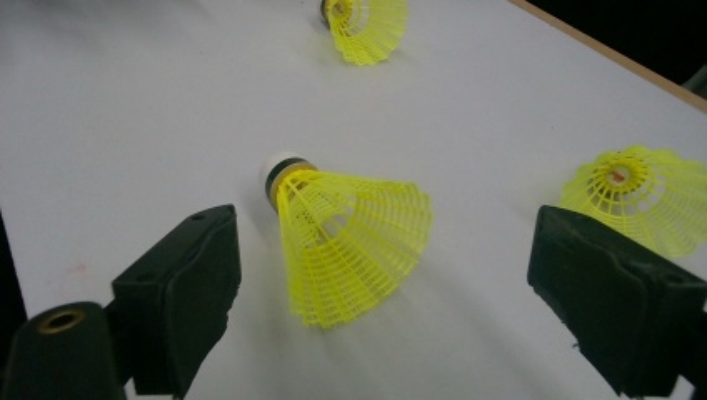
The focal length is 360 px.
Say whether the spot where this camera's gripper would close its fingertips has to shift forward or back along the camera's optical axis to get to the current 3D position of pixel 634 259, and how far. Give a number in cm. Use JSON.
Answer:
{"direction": "back", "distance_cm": 4.9}

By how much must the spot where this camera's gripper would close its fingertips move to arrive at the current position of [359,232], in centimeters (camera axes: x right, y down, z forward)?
(-0.6, 0.9, 6.5)

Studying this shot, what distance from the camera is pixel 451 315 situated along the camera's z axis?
162mm

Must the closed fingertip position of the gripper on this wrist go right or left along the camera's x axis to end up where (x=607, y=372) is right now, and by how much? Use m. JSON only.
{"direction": "right", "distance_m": 0.038}

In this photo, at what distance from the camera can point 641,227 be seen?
0.200 metres

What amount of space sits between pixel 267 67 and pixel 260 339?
191 millimetres

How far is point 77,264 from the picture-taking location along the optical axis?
0.483 feet

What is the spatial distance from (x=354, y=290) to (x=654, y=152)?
6.16 inches

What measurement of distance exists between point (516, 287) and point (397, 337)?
68mm

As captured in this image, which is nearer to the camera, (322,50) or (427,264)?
(427,264)

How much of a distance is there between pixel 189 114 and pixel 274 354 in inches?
5.86

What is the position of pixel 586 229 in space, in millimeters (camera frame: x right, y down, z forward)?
(50, 6, 77)

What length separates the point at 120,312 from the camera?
0.202ft

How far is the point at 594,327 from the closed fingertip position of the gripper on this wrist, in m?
0.060

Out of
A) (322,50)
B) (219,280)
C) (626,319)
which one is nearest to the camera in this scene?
(626,319)

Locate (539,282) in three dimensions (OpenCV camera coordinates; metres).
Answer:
(0.045, 0.020, 0.087)

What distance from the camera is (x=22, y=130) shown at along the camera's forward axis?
0.602 feet

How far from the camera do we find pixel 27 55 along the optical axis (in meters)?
0.220

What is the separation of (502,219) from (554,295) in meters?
0.130

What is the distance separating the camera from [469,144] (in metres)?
0.244

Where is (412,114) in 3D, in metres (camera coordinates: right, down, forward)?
(0.042, -0.060, 0.254)

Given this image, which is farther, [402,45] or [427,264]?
[402,45]

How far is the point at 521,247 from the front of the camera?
0.195 metres

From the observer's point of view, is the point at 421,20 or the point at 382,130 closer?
the point at 382,130

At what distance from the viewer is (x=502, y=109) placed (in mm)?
279

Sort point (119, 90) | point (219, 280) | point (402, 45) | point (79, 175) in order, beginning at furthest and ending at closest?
point (402, 45) > point (119, 90) > point (79, 175) > point (219, 280)

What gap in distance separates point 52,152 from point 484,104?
0.275 m
